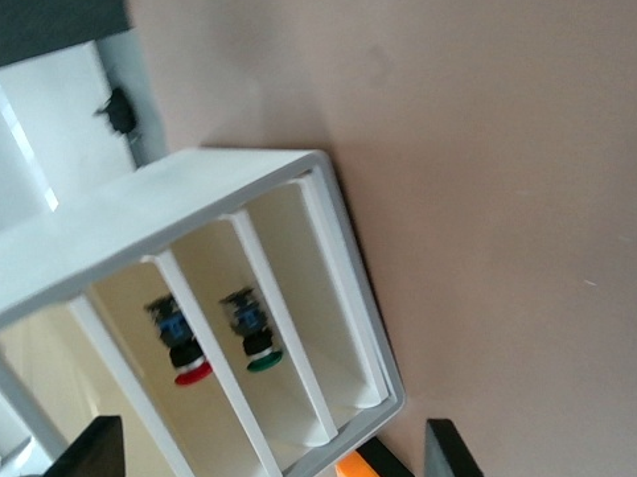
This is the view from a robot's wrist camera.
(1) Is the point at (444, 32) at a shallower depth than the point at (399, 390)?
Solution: Yes.
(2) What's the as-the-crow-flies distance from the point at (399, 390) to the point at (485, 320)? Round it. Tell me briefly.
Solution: approx 19 cm
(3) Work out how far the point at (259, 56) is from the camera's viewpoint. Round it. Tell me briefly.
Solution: Looks like 46 cm.
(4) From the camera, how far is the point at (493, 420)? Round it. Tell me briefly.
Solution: Somewhere near 41 cm.
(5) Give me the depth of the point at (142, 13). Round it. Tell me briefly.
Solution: About 66 cm from the camera.
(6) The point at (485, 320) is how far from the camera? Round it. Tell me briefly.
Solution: 36 cm.
